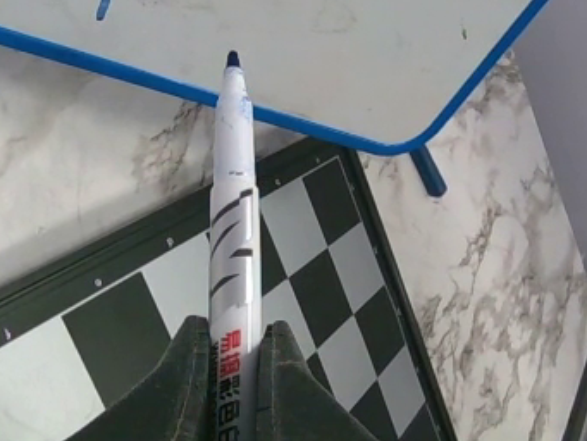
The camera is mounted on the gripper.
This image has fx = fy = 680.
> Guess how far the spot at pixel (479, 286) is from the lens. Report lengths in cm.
~49.6 cm.
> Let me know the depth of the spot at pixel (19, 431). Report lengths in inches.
~7.4 in.
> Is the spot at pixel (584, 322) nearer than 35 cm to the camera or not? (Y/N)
N.
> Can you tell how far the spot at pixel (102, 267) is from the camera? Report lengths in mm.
~221 mm.
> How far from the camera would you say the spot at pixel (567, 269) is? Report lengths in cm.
~66.2 cm.
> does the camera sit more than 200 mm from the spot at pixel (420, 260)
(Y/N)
Y.
